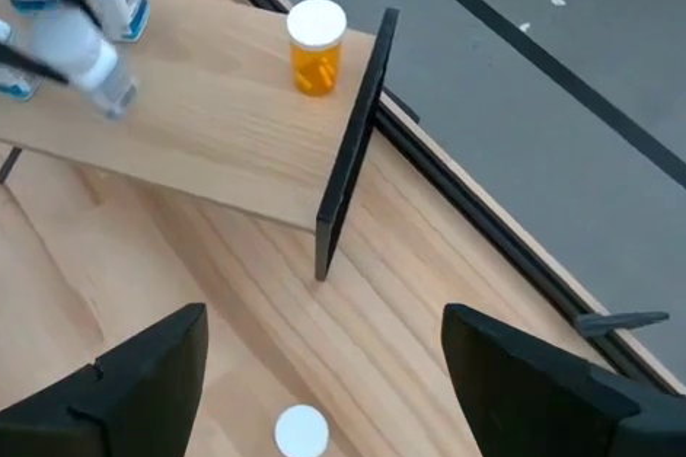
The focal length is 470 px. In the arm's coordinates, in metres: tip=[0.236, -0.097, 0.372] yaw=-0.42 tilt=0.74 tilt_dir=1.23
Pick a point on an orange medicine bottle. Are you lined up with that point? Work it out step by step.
Orange medicine bottle: at (316, 21)
Going straight down, the gripper lands at: (323, 400)
Offset right in the image ~ 0.000 m
Offset up in the image ~ 0.256 m
Image right, in the arm's axes = (cos(yaw), sin(yaw)) = (cos(-0.42), sin(-0.42)) = (0.913, -0.408)
Image up, in the arm's axes = (-sin(yaw), cos(yaw)) = (0.408, 0.913)
Move = offset right * image right + offset up * image up = 0.000 * (0.913, -0.408) + 0.256 * (0.408, 0.913) = (0.104, 0.234) m
New position = tip + move = (0.236, -0.097) + (0.104, 0.234) = (0.340, 0.137) m
Distance to move = sqrt(0.104**2 + 0.234**2) = 0.256 m
Lined up (within 0.02 m)? 0.256 >= 0.02, so no
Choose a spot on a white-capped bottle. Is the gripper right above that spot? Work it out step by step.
White-capped bottle: at (72, 47)
Going straight down, the gripper lands at: (323, 400)
Offset right in the image ~ -0.148 m
Offset up in the image ~ 0.188 m
Image right, in the arm's axes = (cos(yaw), sin(yaw)) = (cos(-0.42), sin(-0.42)) = (0.913, -0.408)
Image up, in the arm's axes = (-sin(yaw), cos(yaw)) = (0.408, 0.913)
Move = offset right * image right + offset up * image up = -0.148 * (0.913, -0.408) + 0.188 * (0.408, 0.913) = (-0.058, 0.232) m
New position = tip + move = (0.236, -0.097) + (-0.058, 0.232) = (0.178, 0.135) m
Distance to move = sqrt((-0.058)**2 + 0.232**2) = 0.239 m
Lined up (within 0.02 m)? 0.239 >= 0.02, so no
